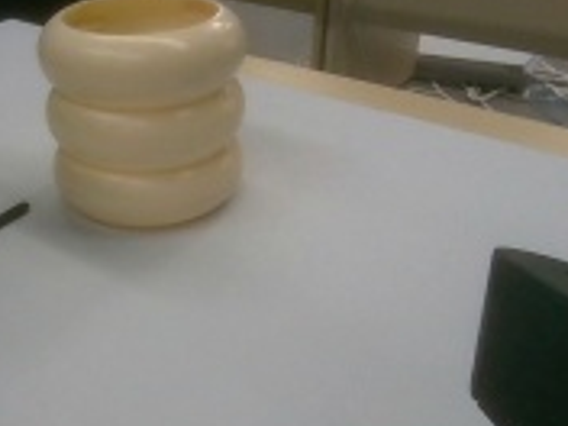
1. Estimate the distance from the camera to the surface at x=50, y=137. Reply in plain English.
The z-distance from the camera to the surface at x=50, y=137 is 17.4 inches.
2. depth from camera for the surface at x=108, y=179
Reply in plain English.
Looking through the camera, the surface at x=108, y=179 is about 13.3 inches away.
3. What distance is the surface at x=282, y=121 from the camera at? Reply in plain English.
Measured from the camera, the surface at x=282, y=121 is 18.8 inches away.
